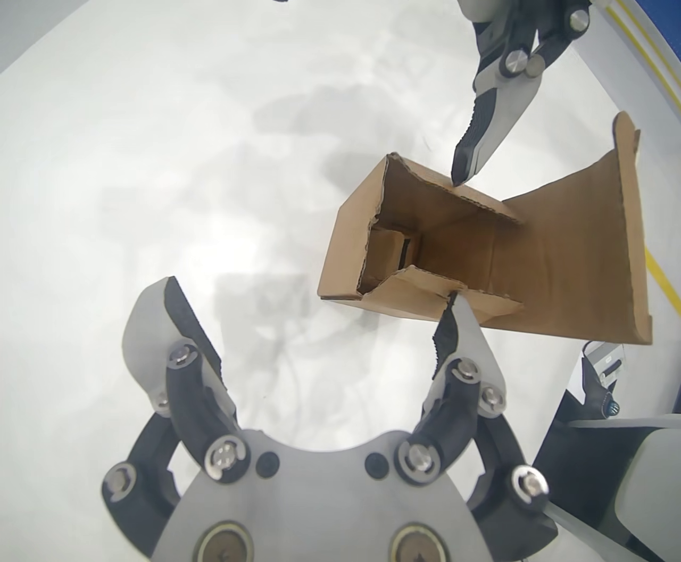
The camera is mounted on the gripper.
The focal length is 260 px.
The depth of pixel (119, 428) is 6 in.
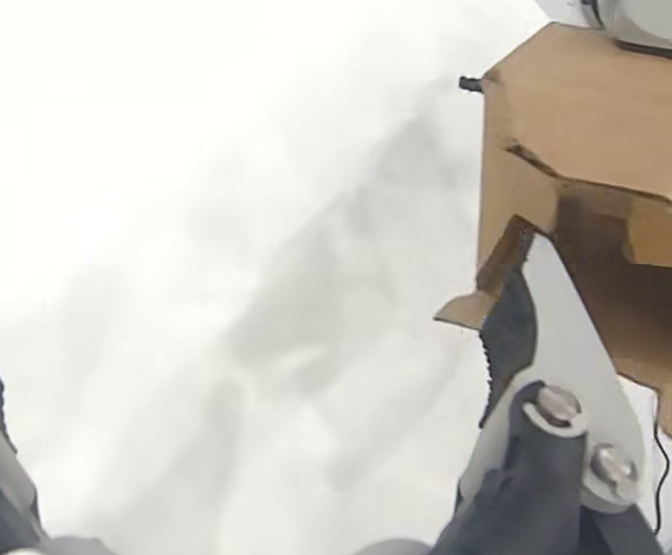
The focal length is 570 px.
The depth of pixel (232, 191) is 11 in.
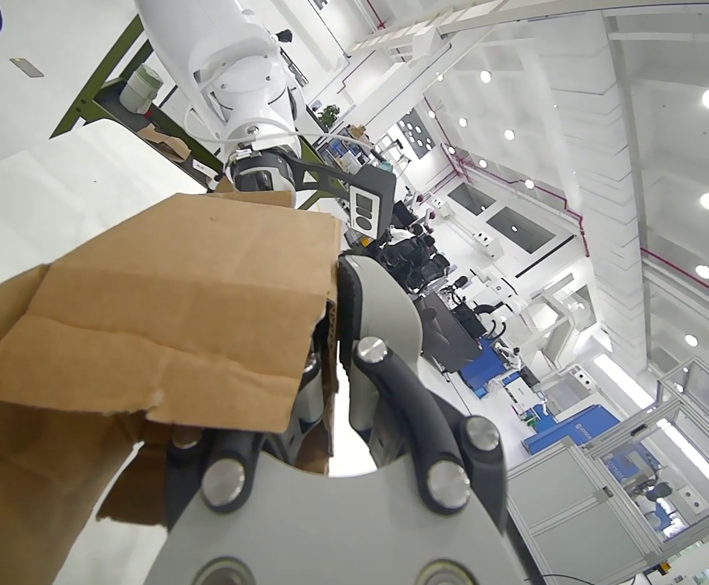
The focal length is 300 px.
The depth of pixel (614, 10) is 91 in.
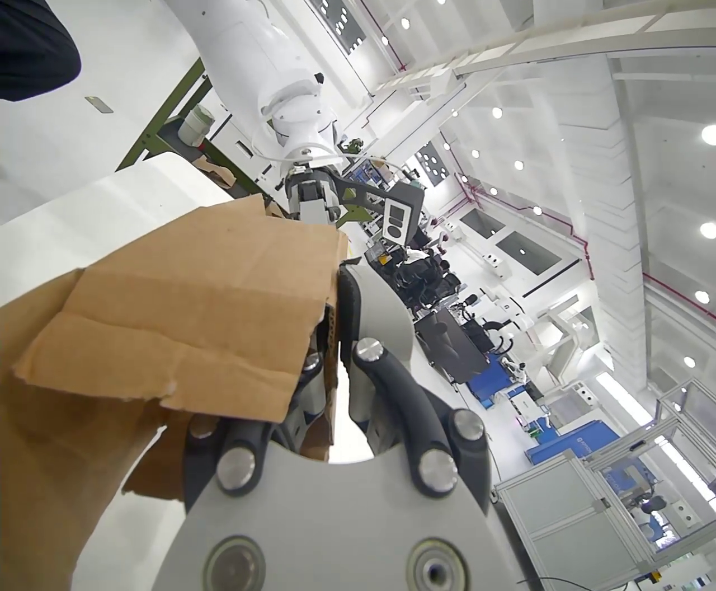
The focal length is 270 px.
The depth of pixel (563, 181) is 176 in.
